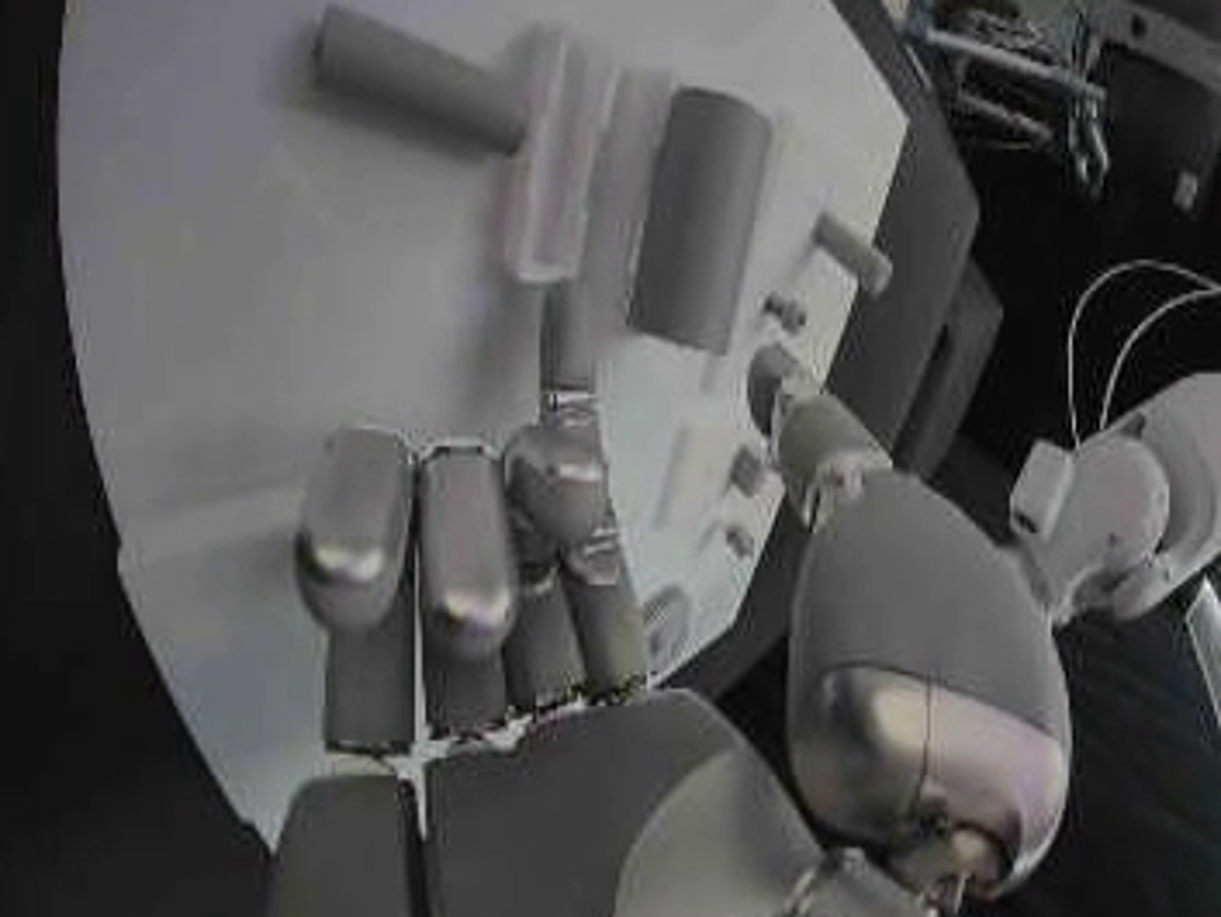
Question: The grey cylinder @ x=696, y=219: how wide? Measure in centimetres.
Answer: 3.1 centimetres

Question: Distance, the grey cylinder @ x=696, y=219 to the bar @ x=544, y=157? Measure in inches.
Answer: 1.7 inches

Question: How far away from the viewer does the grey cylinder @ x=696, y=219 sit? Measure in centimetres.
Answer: 12.7 centimetres

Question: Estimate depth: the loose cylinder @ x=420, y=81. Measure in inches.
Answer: 3.1 inches

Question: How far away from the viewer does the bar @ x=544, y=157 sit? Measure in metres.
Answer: 0.113 metres

